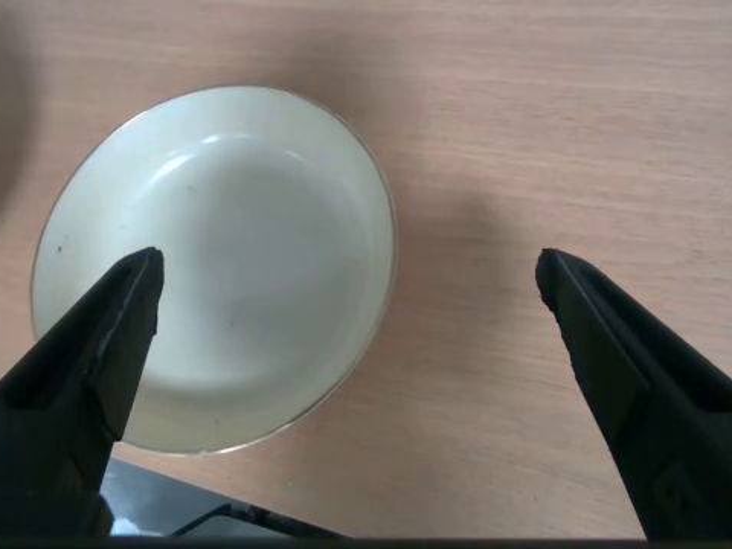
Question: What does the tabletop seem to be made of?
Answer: It seems to be made of wood or a wood-look laminate.

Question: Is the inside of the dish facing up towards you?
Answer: Yes, the inside of the dish is facing up towards me.

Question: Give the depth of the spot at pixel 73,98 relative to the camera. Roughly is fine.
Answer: Estimated at 285 millimeters.

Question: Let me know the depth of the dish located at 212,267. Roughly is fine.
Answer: It's 229 millimeters away.

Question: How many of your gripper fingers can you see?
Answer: Two fingers.

